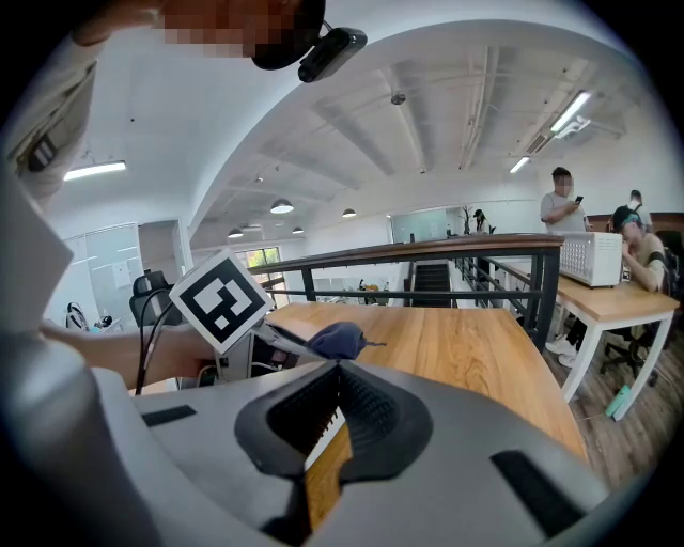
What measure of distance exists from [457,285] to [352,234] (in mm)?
4873

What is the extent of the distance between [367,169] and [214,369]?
5.98 metres

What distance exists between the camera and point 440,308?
1.753 feet

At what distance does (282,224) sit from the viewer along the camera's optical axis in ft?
21.41

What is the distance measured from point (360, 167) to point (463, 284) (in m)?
4.45

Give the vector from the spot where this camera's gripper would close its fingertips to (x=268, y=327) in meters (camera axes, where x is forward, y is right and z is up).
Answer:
(0.067, -0.076, -0.001)

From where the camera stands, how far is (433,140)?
3.05 m

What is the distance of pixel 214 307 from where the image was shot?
0.351 ft

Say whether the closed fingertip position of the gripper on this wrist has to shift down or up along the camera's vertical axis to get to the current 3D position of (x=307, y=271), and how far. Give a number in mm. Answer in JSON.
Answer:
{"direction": "up", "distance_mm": 112}

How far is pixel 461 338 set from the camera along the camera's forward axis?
1.149 ft

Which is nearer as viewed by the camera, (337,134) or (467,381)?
(467,381)

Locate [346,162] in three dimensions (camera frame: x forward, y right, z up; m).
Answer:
(4.140, 0.169, 3.480)

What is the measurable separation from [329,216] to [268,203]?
2.64m

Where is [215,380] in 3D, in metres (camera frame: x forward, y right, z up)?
(0.117, -0.120, -0.096)

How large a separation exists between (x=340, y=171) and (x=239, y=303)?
5659mm

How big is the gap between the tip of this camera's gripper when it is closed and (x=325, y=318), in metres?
0.53

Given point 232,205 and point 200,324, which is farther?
point 232,205

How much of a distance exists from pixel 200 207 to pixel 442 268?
22.542 feet

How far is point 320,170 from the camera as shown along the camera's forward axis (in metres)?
4.19

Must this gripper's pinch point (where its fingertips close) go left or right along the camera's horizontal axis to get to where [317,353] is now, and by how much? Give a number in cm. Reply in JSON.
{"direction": "left", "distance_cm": 2.3}

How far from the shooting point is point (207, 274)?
107mm

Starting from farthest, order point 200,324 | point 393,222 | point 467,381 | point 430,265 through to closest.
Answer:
1. point 393,222
2. point 430,265
3. point 467,381
4. point 200,324

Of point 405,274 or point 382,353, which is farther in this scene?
point 405,274

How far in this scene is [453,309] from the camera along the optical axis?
50.3cm

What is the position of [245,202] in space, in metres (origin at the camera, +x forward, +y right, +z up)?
(4.790, -3.309, 2.717)

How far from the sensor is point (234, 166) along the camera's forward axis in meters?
1.34

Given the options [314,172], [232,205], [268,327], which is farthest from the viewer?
[232,205]
